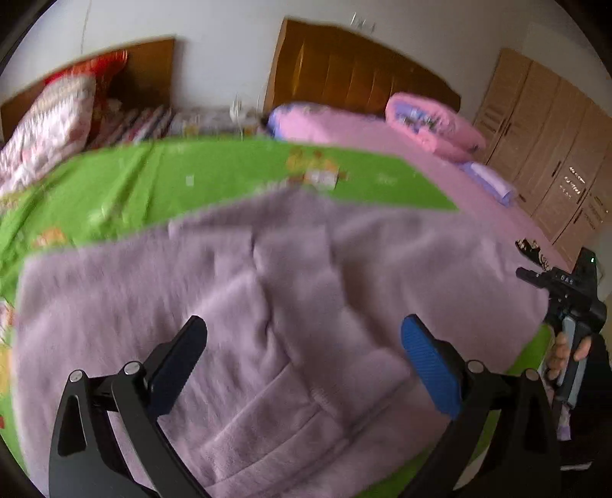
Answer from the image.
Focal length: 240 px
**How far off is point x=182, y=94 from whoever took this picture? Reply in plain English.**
About 40.5 inches from the camera.

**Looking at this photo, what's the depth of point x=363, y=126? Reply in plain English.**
It's about 43.3 inches away.

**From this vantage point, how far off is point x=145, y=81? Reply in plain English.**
Looks like 32.7 inches.

